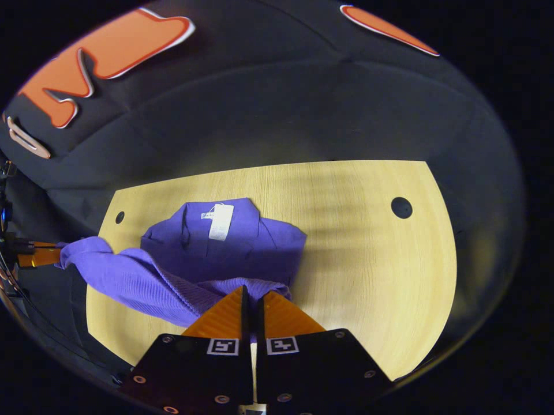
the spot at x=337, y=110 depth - 0.24 meters
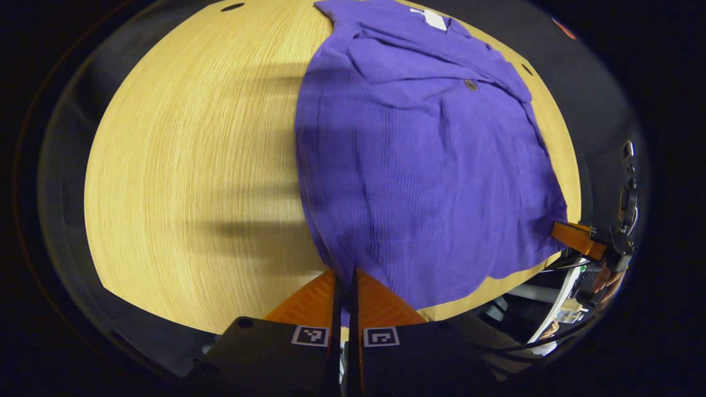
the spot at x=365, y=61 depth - 0.18 meters
